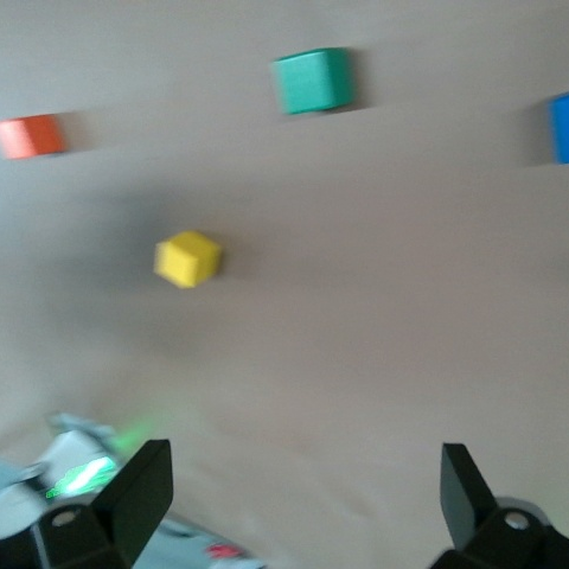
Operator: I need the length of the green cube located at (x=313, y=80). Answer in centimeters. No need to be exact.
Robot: about 7 cm
